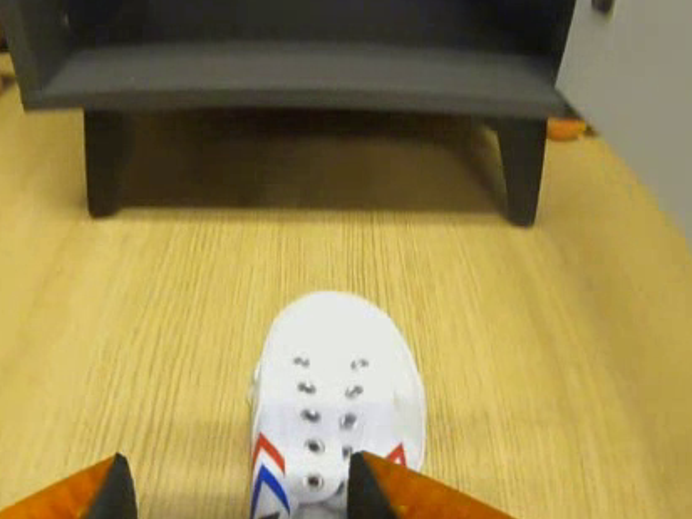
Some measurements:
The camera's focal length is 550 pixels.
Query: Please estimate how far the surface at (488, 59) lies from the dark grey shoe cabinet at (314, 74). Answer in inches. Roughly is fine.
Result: Straight line: 5 in.
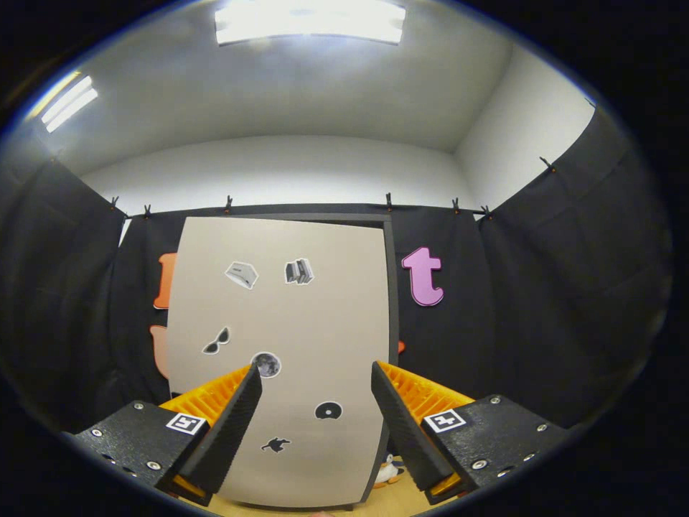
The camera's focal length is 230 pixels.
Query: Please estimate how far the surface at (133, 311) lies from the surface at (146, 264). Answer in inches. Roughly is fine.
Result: Straight line: 11 in.
